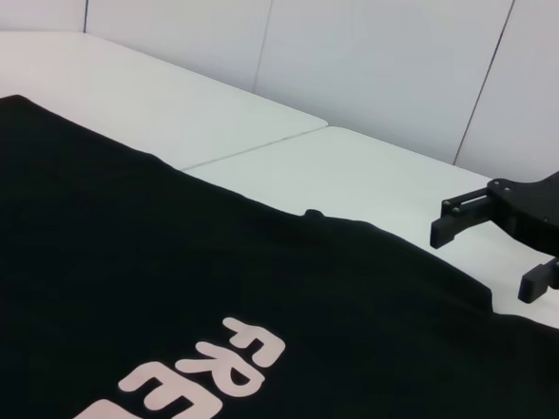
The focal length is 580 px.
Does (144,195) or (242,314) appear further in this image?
(144,195)

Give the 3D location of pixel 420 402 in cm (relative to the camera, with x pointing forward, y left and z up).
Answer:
(35.4, -8.5, -11.6)

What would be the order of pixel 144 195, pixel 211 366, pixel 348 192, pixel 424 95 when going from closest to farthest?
pixel 211 366
pixel 144 195
pixel 348 192
pixel 424 95

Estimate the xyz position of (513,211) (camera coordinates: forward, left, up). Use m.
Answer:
(0.428, -0.170, -0.001)

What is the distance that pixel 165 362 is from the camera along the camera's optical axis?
0.334 meters

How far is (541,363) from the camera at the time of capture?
0.415m

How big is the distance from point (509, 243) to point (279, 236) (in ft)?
0.903

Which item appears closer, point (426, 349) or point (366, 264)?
point (426, 349)

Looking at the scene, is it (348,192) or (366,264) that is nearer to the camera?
(366,264)

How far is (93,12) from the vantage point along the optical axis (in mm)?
1096

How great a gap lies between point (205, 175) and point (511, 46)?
49.0 centimetres

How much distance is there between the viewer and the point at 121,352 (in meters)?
0.334

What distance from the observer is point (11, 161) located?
1.755 feet

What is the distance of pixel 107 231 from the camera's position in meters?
0.457

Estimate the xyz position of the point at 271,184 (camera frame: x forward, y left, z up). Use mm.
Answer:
(634, 9, 27)

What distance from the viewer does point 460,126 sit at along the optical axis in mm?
879

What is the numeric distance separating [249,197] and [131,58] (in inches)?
21.89

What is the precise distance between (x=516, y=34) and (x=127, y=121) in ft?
1.775

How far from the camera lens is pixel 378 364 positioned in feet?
1.243

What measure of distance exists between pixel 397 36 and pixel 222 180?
1.391ft

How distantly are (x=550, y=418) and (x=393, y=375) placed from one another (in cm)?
9.9

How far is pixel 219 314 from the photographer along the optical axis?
1.273 ft

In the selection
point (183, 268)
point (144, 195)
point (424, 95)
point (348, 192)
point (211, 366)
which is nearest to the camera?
point (211, 366)
